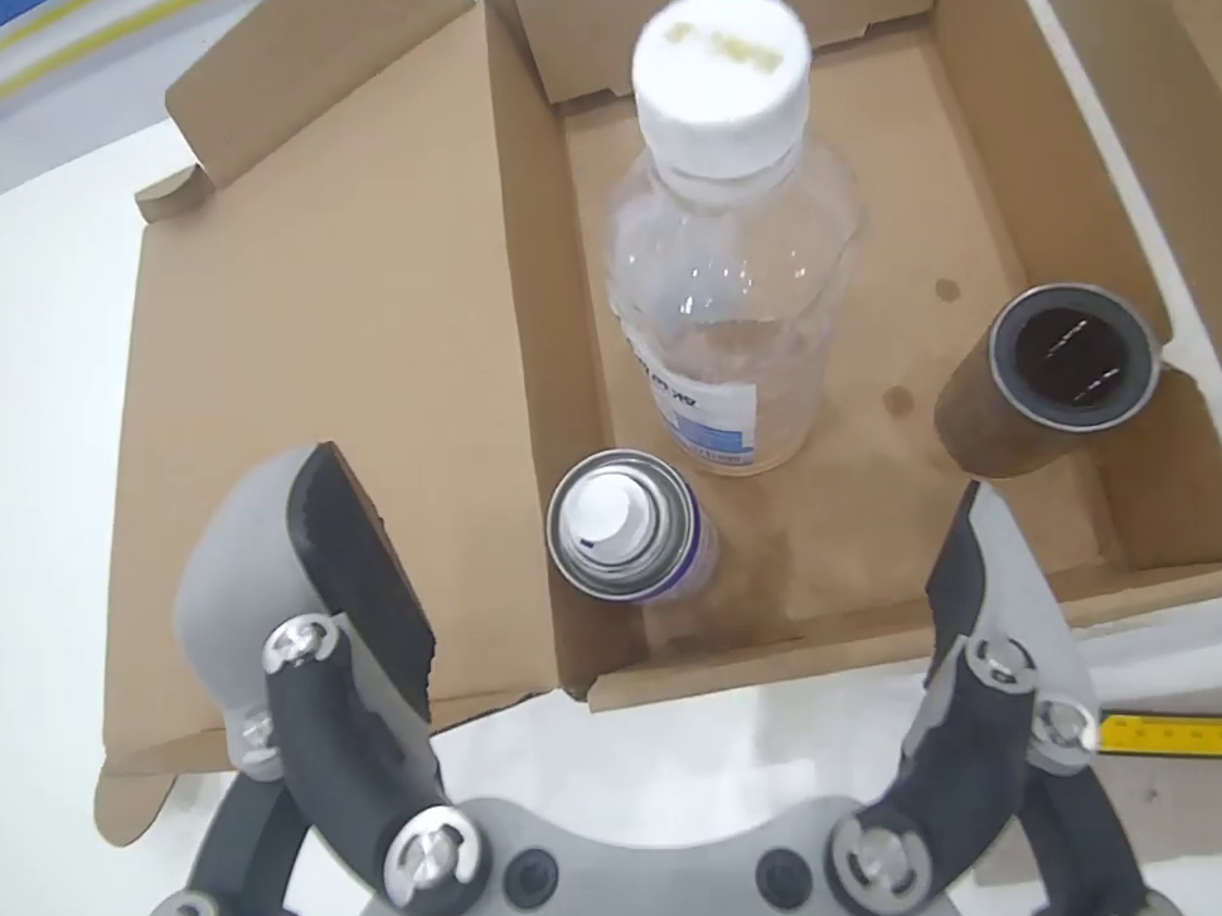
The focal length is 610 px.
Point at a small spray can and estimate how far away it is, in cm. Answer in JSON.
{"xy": [622, 532], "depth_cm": 15.6}
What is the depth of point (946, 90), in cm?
29.1
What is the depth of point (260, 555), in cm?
9.3
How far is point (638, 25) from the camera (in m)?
0.291
